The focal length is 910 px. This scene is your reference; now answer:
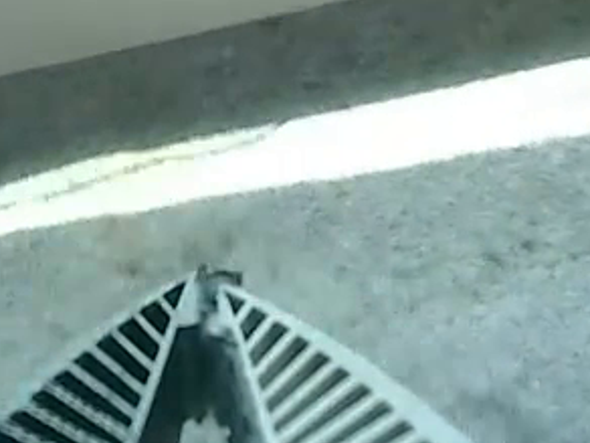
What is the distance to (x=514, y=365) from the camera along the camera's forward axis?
293 millimetres

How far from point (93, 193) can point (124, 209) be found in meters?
0.023

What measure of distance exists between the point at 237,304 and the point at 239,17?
1.282 ft

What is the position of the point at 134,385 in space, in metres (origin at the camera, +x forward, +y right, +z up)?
(0.108, -0.019, -0.019)

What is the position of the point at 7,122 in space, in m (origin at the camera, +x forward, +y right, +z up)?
(0.471, -0.151, 0.052)

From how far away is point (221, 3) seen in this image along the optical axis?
0.491 meters

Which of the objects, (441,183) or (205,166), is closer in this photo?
(441,183)

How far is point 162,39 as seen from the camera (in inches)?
19.74

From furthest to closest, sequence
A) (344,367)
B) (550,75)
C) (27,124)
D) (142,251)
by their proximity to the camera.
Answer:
(27,124) → (550,75) → (142,251) → (344,367)

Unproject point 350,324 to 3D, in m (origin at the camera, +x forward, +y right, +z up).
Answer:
(0.319, 0.019, -0.035)

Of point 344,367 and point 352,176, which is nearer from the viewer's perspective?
point 344,367

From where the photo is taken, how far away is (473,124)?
1.266 feet

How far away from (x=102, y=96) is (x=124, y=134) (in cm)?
4.4

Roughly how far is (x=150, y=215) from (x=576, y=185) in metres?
0.172

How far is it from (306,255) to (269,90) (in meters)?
0.120

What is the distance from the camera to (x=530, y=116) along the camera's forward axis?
1.254 feet

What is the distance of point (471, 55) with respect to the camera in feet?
1.391

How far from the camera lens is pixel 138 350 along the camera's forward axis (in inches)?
4.51

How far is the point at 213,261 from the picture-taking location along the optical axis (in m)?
0.358

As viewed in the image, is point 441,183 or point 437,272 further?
point 441,183

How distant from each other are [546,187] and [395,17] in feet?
0.508

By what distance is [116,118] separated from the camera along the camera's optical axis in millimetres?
451

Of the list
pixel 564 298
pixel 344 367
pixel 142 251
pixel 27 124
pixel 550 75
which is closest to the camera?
pixel 344 367
